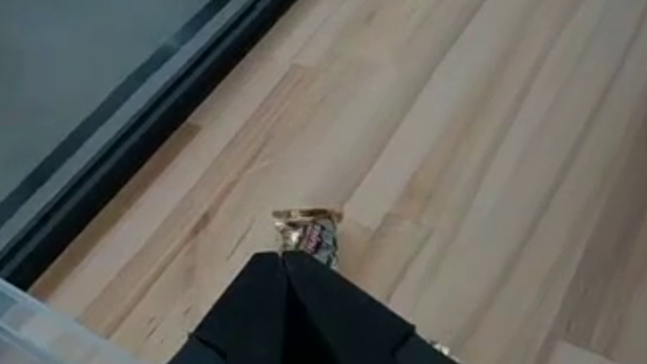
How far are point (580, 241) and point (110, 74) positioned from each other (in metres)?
1.78

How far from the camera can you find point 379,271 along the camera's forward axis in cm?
33.2

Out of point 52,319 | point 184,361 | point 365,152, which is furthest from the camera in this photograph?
point 365,152

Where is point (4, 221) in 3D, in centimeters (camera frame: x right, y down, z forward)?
(-81.2, 10.3, 154.2)

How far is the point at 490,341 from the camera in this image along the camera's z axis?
0.988 ft

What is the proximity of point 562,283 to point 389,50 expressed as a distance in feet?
0.64

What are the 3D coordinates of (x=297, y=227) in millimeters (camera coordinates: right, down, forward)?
(-14, 23, 330)

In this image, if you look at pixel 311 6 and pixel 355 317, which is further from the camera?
pixel 311 6

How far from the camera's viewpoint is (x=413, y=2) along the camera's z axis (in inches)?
18.70

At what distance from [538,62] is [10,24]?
2229 millimetres

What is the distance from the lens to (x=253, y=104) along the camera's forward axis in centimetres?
42.8

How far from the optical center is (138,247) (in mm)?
360

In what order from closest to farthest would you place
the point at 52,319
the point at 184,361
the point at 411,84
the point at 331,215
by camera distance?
the point at 184,361
the point at 52,319
the point at 331,215
the point at 411,84

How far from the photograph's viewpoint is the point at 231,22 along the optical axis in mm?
465

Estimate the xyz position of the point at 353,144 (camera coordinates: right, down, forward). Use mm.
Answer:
(16, -23, 392)

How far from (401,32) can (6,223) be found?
1394 mm

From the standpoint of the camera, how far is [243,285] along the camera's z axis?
91 mm

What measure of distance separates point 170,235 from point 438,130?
167 millimetres

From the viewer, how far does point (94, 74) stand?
6.250 ft

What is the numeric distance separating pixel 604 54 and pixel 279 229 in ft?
0.75

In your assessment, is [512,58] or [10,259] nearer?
[10,259]

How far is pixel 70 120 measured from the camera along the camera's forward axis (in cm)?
177.3

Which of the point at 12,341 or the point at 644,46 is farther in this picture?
the point at 644,46
